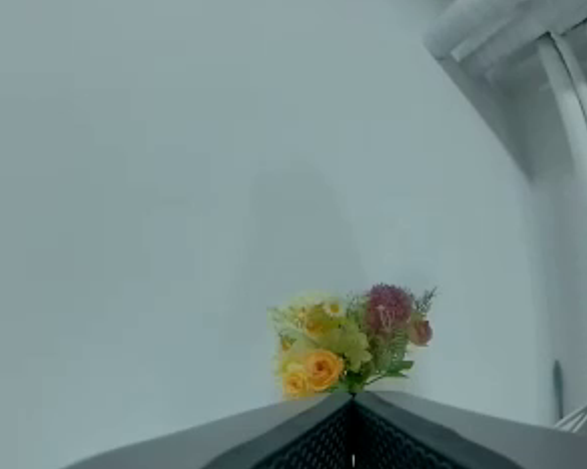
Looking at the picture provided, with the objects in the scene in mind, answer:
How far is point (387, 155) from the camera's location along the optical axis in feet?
2.480

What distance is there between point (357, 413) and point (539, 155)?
1407 millimetres

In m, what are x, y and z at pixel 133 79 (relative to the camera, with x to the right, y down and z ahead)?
(-0.340, -0.320, 0.577)

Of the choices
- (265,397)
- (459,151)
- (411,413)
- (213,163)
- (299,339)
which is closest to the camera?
(411,413)

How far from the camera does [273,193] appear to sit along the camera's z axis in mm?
626

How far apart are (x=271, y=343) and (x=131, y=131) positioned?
1.598 ft

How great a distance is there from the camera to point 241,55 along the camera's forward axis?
0.673 m

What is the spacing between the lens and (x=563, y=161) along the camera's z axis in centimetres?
89.6

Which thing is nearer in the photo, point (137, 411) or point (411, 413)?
point (411, 413)

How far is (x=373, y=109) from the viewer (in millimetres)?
775

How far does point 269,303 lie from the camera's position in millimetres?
572

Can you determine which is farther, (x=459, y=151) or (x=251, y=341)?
(x=459, y=151)

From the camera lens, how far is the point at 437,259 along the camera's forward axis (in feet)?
2.434

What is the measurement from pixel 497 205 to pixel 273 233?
800mm

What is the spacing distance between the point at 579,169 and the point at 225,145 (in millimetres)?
1007

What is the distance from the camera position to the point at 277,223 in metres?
0.615

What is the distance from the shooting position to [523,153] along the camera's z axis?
104.8 cm

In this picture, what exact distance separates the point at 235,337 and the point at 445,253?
58.5 cm

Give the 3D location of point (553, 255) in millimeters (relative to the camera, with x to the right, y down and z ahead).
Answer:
(1010, 75, 915)

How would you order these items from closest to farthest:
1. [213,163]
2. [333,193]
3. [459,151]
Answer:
[213,163] < [333,193] < [459,151]

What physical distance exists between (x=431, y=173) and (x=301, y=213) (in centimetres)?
43.4

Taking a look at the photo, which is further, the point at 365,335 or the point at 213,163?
the point at 213,163

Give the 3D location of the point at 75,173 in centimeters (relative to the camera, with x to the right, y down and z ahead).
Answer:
(-40.0, -11.2, 50.5)
